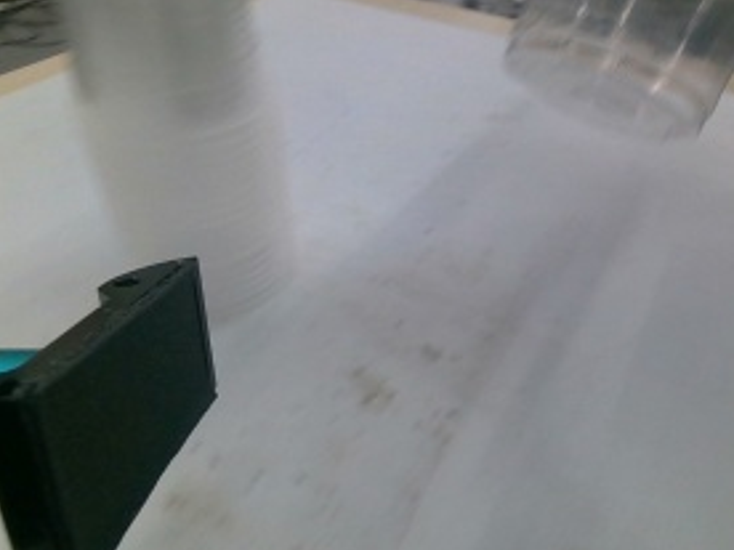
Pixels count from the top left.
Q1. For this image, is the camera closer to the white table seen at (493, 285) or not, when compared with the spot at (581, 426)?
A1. No

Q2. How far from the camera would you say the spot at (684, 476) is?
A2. 19.7 cm

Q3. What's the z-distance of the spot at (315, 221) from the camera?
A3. 30.7 cm

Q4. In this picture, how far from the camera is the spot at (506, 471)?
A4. 20.0 cm

